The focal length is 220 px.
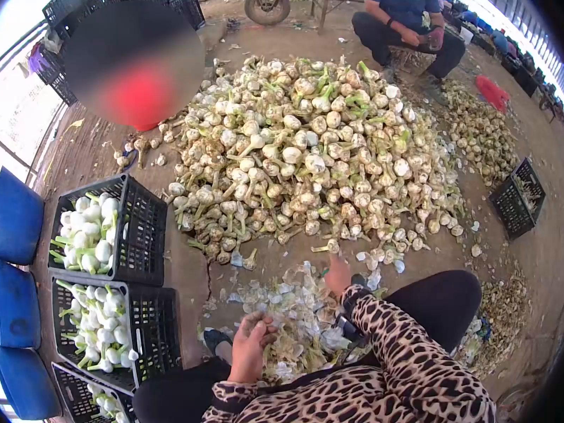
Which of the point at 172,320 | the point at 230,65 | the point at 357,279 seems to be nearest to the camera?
the point at 172,320

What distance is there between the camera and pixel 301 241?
724 millimetres

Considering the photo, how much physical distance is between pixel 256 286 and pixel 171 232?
322 mm

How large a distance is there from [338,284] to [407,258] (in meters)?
0.397

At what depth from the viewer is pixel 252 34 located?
1.231 metres

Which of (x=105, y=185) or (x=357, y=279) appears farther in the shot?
(x=357, y=279)

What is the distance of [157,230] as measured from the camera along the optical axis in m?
0.586

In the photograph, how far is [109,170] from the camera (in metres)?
0.697

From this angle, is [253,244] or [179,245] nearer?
[179,245]

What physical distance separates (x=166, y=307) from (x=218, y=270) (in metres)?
0.238

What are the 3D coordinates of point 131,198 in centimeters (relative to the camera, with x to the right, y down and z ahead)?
(-39.2, -3.5, 47.0)

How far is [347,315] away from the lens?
0.439 metres

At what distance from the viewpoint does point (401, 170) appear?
0.627 metres

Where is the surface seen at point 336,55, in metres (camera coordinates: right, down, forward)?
(0.353, -0.936, 1.030)

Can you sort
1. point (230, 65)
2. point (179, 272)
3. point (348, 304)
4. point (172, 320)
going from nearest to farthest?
point (348, 304) < point (172, 320) < point (179, 272) < point (230, 65)

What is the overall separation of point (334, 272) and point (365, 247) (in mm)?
241

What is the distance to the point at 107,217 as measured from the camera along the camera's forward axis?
17.73 inches

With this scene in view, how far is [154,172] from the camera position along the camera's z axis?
693 mm

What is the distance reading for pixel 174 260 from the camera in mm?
586

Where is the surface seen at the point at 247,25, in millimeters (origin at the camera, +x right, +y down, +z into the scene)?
(-259, -1615, 1347)

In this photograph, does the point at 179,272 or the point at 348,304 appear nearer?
the point at 348,304

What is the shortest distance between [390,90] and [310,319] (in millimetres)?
814

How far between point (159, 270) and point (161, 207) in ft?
0.671
